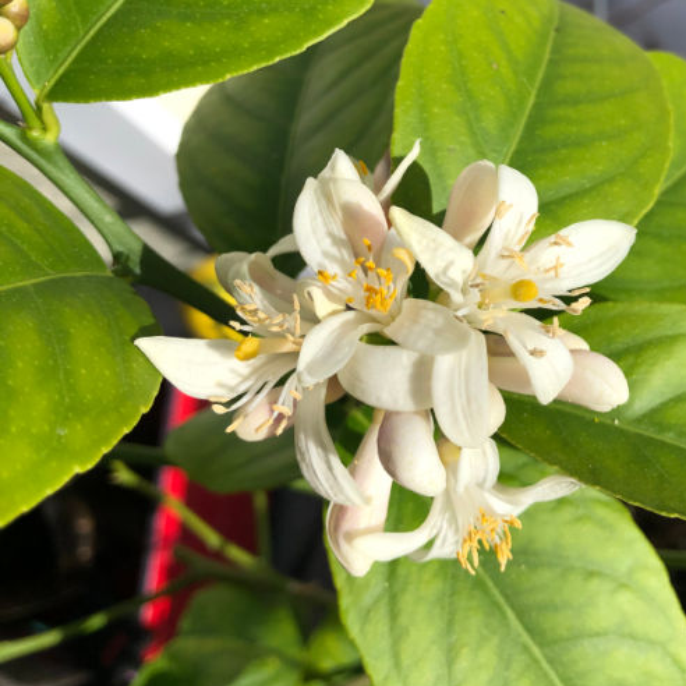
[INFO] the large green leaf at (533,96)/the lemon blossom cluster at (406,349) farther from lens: the large green leaf
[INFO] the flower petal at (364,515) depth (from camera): 20.4 cm
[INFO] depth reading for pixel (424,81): 22.7 cm
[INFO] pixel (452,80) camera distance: 23.1 cm
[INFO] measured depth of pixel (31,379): 18.0 cm
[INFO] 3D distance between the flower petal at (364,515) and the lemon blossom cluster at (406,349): 3.5 cm
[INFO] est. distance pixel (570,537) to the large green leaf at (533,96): 9.1 cm
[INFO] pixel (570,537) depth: 23.8 cm
